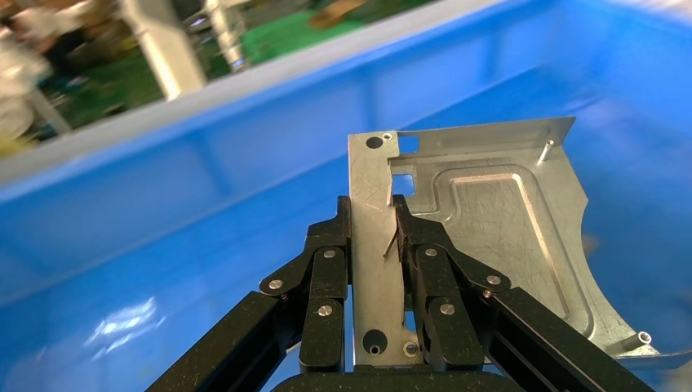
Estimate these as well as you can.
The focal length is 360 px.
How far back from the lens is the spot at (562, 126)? 19.0 centimeters.
